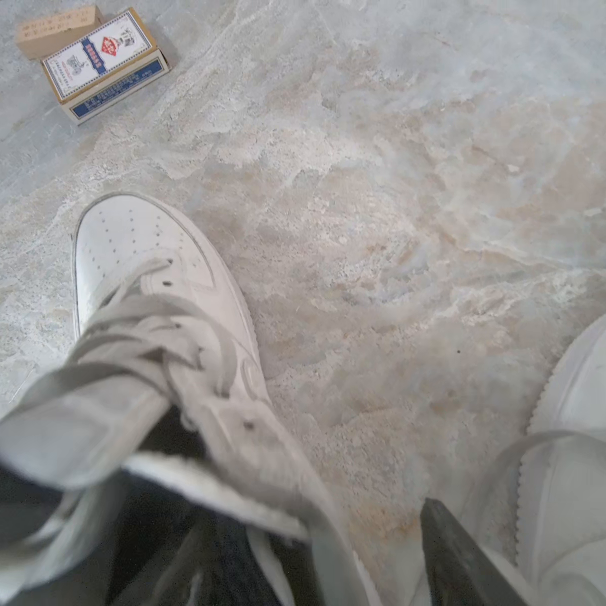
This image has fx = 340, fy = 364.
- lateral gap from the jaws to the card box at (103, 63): Left by 18.2 cm
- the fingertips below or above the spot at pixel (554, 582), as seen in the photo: Above
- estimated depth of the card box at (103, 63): 28.6 cm
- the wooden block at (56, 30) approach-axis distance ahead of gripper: 33.2 cm
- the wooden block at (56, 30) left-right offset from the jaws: Left by 24.5 cm
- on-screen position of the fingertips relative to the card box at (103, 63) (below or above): Below
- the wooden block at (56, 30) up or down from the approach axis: Up
